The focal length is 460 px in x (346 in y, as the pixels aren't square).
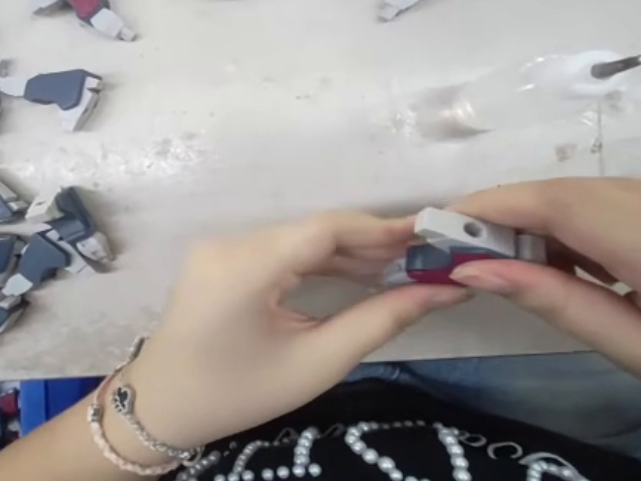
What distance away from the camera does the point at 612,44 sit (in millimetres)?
235

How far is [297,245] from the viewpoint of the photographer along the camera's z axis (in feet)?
0.492

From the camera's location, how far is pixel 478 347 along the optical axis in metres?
0.283

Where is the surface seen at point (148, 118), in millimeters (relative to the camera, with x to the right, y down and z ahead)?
(-95, -88, 234)

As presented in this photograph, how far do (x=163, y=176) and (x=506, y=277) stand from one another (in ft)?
0.584

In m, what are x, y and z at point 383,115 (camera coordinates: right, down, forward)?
(0.032, -0.086, 0.239)

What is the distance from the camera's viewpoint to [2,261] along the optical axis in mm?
239

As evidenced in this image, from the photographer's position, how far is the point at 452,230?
154 millimetres

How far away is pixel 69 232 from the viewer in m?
0.232

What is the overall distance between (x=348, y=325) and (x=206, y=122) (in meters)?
0.156

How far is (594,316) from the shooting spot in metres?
0.148

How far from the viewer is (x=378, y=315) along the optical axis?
0.557 ft

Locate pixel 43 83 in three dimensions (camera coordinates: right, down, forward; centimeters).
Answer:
(-14.5, -10.9, 21.1)

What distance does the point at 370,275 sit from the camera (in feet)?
0.646
